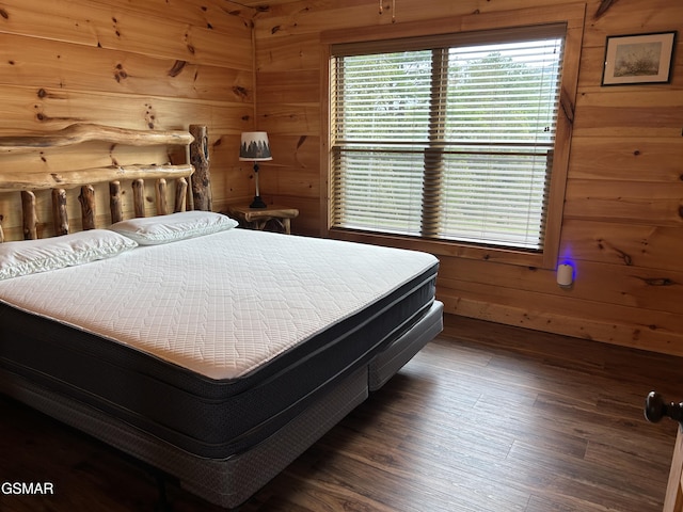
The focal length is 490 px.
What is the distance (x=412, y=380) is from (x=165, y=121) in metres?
2.54

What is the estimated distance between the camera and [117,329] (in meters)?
1.74

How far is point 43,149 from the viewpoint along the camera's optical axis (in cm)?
288

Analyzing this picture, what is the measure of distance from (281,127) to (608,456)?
3406 millimetres

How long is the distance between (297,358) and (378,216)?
243 cm

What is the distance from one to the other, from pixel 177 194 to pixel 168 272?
1328 millimetres

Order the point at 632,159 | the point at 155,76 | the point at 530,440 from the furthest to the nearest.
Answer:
the point at 155,76, the point at 632,159, the point at 530,440

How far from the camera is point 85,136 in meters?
3.00

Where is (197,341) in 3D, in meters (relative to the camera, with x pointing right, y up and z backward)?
(-0.48, -0.29, -1.65)

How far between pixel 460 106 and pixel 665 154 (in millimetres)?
1295

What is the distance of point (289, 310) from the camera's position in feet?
6.40

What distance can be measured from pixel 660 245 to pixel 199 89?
11.1 feet

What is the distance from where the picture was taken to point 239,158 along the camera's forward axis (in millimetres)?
4027

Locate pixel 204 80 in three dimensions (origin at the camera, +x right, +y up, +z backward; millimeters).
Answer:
(-1080, 1383, -3885)

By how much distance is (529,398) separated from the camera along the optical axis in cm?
254

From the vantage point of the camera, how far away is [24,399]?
210cm

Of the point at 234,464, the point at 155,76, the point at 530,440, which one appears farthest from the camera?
the point at 155,76

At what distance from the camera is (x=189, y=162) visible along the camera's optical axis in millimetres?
3760

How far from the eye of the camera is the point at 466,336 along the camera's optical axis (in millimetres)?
3338

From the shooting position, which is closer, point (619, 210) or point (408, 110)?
point (619, 210)

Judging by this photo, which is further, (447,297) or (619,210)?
(447,297)

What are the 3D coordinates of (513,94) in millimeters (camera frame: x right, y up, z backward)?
(1146, 1075, -3277)

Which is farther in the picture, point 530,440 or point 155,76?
point 155,76
